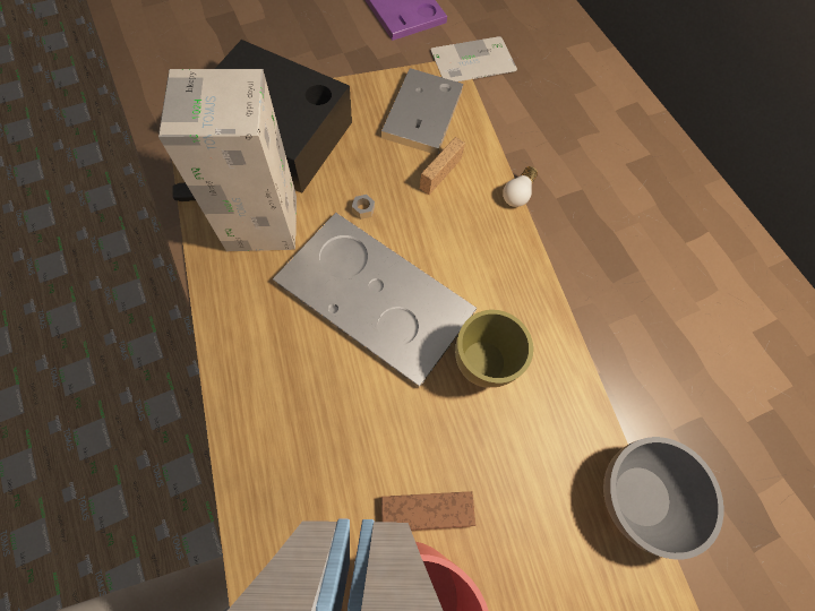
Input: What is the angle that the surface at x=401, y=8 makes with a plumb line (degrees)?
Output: 90 deg
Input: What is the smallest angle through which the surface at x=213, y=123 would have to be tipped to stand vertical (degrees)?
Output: 90 deg
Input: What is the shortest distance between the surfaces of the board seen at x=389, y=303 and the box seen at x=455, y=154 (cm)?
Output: 7.4 cm
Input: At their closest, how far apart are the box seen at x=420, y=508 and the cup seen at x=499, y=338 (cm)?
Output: 7.9 cm
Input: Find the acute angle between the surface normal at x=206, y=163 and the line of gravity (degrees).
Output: 90 deg
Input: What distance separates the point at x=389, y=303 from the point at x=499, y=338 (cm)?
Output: 9.8 cm
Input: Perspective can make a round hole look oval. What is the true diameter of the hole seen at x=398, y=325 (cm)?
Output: 3.5 cm
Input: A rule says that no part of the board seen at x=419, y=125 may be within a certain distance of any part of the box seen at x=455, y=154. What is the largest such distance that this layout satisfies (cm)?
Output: 1.0 cm
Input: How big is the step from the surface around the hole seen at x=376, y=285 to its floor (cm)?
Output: 0.3 cm
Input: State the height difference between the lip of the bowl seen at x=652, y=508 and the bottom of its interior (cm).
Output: 3.5 cm
